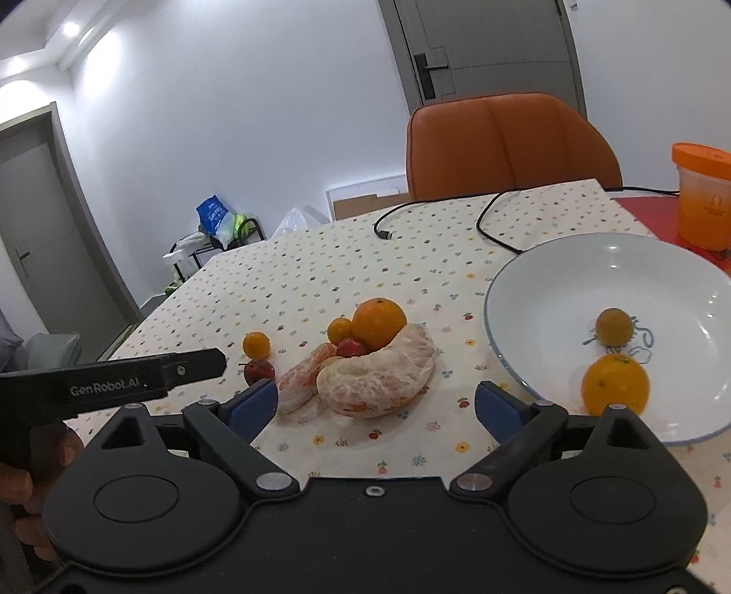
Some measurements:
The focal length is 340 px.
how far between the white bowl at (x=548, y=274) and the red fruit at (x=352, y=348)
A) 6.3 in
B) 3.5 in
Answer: A
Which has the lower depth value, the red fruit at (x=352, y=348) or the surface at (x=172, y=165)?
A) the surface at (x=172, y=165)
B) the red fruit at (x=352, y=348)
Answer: B
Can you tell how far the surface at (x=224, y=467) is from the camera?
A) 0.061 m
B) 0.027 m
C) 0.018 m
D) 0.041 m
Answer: A
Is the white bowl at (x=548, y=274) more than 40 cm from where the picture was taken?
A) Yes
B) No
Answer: B
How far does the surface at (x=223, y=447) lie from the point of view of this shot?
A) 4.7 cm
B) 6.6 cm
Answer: B
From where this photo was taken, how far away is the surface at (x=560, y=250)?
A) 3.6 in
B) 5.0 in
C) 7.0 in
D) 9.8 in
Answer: D
